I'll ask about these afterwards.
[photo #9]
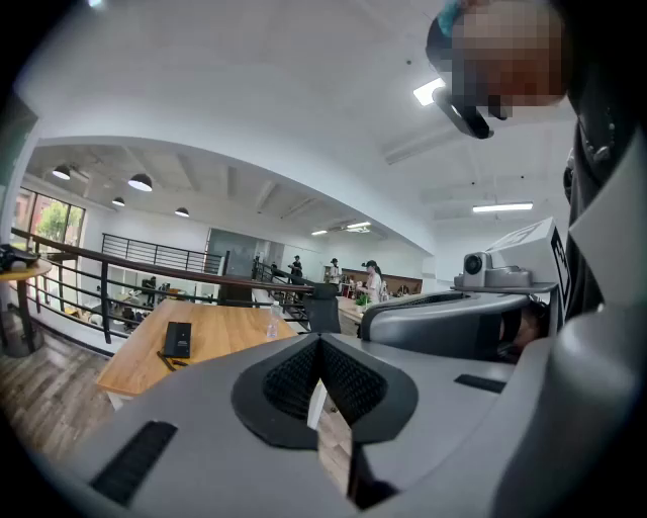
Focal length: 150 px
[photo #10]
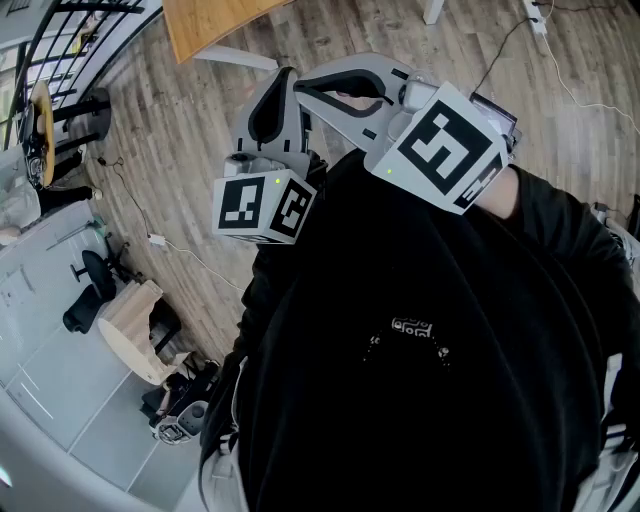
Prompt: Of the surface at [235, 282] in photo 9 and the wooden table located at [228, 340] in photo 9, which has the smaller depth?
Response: the wooden table located at [228, 340] in photo 9

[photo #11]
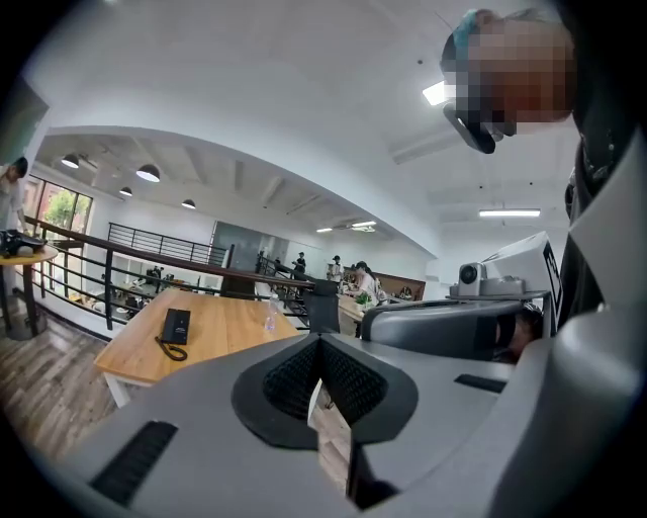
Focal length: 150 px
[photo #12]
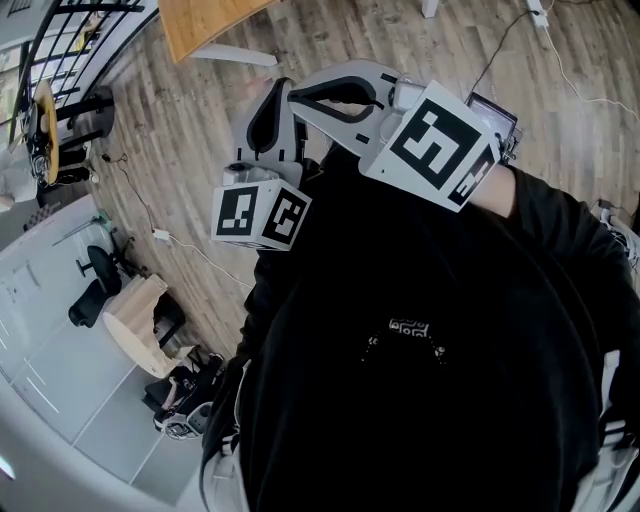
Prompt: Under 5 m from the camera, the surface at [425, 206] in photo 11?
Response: yes

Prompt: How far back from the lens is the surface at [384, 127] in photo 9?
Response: roughly 1.84 m

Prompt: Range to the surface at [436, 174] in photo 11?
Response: roughly 2.34 m

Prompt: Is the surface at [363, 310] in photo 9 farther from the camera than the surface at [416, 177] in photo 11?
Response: no

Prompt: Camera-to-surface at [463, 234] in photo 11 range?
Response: roughly 3.22 m

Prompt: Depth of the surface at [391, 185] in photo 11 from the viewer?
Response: roughly 2.44 m

